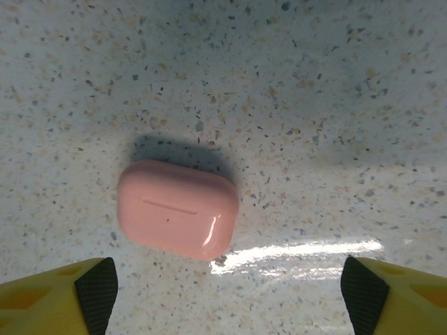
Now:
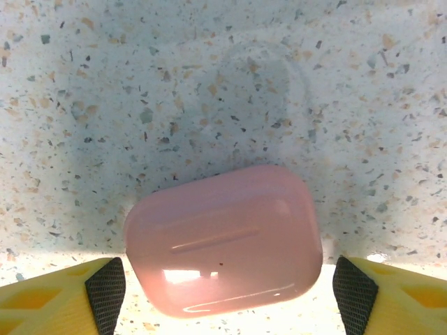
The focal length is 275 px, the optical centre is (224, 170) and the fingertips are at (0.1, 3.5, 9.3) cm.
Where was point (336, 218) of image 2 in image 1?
[334, 199]
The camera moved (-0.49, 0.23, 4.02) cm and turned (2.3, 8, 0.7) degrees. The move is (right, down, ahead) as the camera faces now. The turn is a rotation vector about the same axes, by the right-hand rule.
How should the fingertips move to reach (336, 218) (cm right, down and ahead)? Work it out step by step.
In image 1: (334, 199)
Lens distortion: small
With the camera's turn undone = (334, 199) rotated by (-2.3, -8, -0.7) degrees = (292, 208)
Disparity in x = 292 - 336 = -44 px
Pixels from centre = 292 - 224 = 68 px
Depth = (focal length * move right - pixels from centre * move ahead) / disparity = (275 * (-0.49) - 68 * 4.02) / (-44) = (-134.75 - 273.36) / (-44) = -408.11 / (-44) = 9.3 cm
Right of the camera = (x - centre x) * depth / focal length = (336 - 224) * 9.3 / 275 = 3.8 cm
Down from the camera = (y - centre y) * depth / focal length = (218 - 170) * 9.3 / 275 = 1.6 cm
Offset = (right, down, depth) - fingertips = (3.8, 1.6, 9.3) - (0.1, 3.5, 9.3) = (3.7, -1.9, 0.0) cm
If I closed now, would that point be between the fingertips? maybe
